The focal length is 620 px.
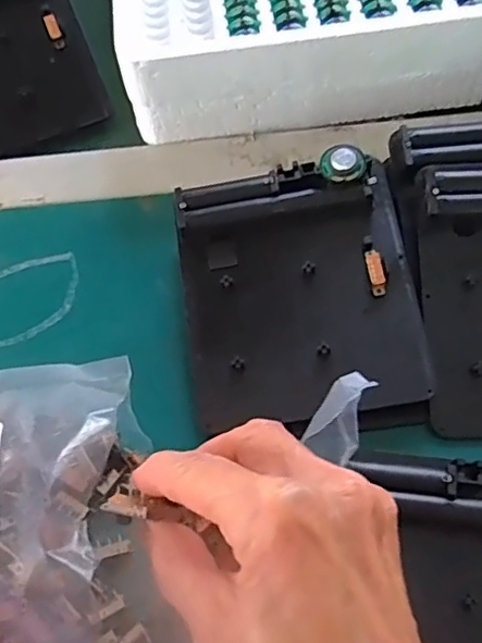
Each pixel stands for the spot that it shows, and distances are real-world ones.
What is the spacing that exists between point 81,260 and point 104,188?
52 mm

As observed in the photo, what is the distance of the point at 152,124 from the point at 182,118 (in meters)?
0.018

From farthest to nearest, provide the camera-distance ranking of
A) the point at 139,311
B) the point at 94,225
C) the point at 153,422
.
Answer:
the point at 94,225 > the point at 139,311 > the point at 153,422

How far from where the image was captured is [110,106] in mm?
402

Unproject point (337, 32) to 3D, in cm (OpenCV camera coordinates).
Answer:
(5.3, -15.5, 34.9)

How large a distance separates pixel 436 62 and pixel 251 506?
0.296 m

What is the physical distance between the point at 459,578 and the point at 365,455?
0.205ft

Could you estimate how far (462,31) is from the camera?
1.143 ft

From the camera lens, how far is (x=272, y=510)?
16.5cm

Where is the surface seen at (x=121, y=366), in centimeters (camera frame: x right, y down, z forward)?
(-5.1, 2.0, 26.9)

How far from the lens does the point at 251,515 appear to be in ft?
0.551

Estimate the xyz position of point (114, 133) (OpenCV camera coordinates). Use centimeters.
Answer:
(-7.8, -11.4, 39.6)

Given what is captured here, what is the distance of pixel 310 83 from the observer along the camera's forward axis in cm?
36.5

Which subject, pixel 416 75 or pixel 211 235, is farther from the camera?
pixel 416 75

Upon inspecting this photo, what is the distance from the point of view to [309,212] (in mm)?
315

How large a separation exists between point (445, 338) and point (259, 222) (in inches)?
4.21

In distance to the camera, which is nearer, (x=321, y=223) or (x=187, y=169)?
(x=321, y=223)

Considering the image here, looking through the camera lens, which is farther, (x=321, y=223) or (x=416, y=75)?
(x=416, y=75)

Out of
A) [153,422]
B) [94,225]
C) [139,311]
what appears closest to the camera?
[153,422]

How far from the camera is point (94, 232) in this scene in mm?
357

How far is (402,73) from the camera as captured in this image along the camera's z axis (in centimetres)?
36.8

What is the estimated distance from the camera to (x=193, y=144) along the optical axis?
1.273 feet

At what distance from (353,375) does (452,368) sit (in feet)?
0.158
